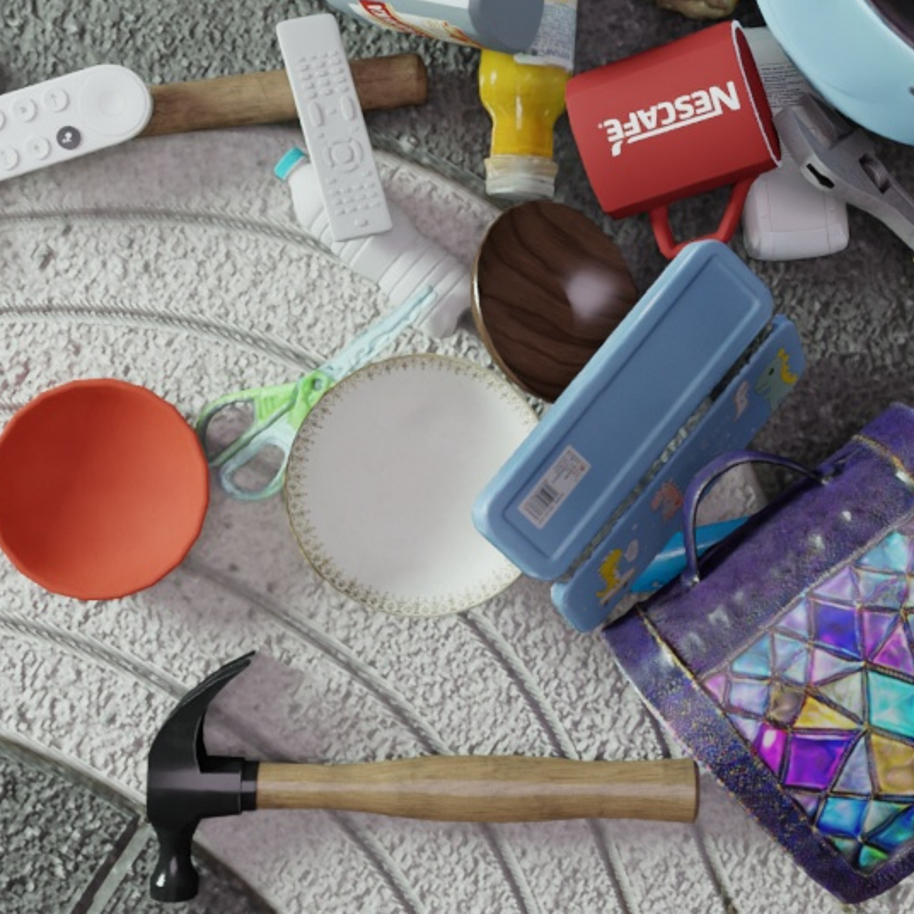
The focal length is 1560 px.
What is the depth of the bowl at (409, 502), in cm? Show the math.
Edges: (409, 354), (410, 616)
Physical size parallel to the image plane ≈ 14.6 cm
Size in pixels = √((410 − 409)² + (616 − 354)²) = 262 px
Distance from the camera = focal length × physical size / size in pixels = 1560 × 14.6 / 262 = 86.9 cm
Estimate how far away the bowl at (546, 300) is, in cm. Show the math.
Edges: (598, 224), (489, 355)
Physical size parallel to the image plane ≈ 9.5 cm
Size in pixels = √((598 − 489)² + (355 − 224)²) = 170 px
Distance from the camera = focal length × physical size / size in pixels = 1560 × 9.5 / 170 = 87.2 cm
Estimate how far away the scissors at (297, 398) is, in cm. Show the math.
Edges: (195, 430), (437, 296)
Physical size parallel to the image plane ≈ 15.4 cm
Size in pixels = √((437 − 195)² + (430 − 296)²) = 277 px
Distance from the camera = focal length × physical size / size in pixels = 1560 × 15.4 / 277 = 86.7 cm
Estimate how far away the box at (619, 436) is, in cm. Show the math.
Edges: (762, 282), (527, 577)
Physical size parallel to the image plane ≈ 20.4 cm
Size in pixels = √((762 − 527)² + (577 − 282)²) = 377 px
Distance from the camera = focal length × physical size / size in pixels = 1560 × 20.4 / 377 = 84.4 cm
